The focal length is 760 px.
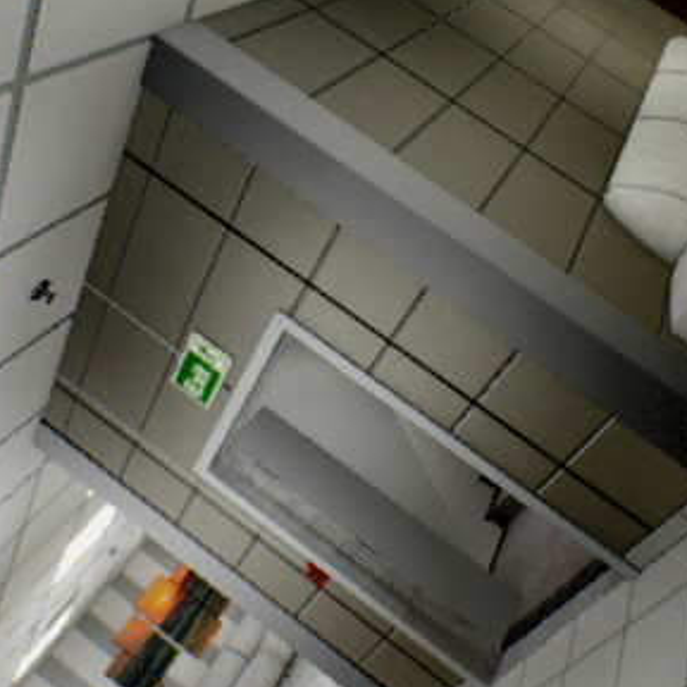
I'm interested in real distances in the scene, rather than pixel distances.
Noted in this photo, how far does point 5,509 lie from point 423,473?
3241mm

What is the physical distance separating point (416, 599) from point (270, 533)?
98 cm

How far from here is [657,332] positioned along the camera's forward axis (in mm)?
3484

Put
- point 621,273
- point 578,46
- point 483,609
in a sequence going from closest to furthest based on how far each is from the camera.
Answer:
point 621,273, point 483,609, point 578,46

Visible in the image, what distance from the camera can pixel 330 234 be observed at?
3.59 metres

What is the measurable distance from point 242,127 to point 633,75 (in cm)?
385

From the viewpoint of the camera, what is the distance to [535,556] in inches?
215

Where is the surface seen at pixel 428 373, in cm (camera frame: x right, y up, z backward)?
(42, -12, -380)

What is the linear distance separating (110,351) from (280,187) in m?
1.86

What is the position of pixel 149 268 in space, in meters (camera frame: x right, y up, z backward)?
(-1.06, 0.44, -4.29)

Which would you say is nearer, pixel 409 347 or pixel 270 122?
pixel 270 122

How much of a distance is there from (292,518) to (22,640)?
697cm

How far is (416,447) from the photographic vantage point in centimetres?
683

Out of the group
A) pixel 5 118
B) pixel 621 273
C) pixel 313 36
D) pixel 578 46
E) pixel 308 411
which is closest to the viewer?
pixel 5 118

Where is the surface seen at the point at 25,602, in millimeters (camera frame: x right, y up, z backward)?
(-3376, -2654, -9121)

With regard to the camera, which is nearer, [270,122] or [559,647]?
[270,122]

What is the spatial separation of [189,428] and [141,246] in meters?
1.24

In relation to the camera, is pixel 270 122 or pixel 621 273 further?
pixel 621 273

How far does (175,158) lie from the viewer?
377 cm

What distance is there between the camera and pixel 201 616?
47.5ft

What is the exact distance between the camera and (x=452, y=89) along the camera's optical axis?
14.0ft

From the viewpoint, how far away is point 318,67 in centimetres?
381

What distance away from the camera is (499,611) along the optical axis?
516 centimetres
